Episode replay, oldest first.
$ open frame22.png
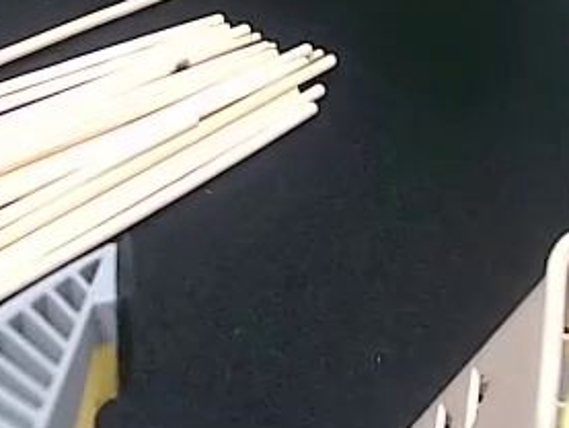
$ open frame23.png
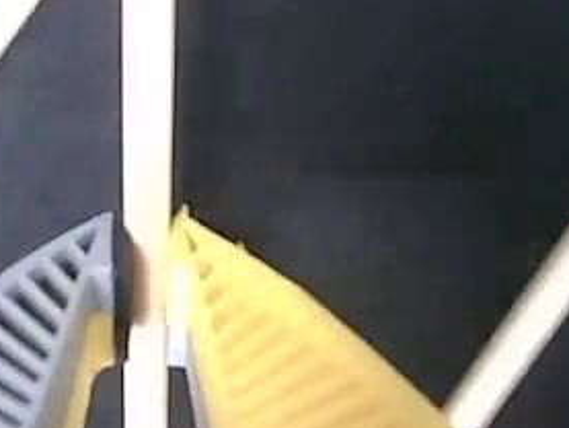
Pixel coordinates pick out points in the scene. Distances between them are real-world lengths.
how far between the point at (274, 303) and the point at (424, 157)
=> Approx. 4.3 cm
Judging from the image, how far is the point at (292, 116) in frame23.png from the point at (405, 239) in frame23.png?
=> Approx. 2.8 cm
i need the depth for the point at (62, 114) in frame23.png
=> Approx. 13.8 cm
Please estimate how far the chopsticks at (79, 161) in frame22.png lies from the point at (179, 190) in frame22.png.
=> Approx. 4.3 cm
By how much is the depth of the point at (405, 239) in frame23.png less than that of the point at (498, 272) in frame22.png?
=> 24.3 cm
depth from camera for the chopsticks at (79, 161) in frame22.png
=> Approx. 37.2 cm
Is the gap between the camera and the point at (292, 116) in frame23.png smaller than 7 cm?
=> No
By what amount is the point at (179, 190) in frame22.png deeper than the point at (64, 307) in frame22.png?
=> Approx. 25.8 cm
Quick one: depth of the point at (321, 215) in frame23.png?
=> Approx. 15.0 cm
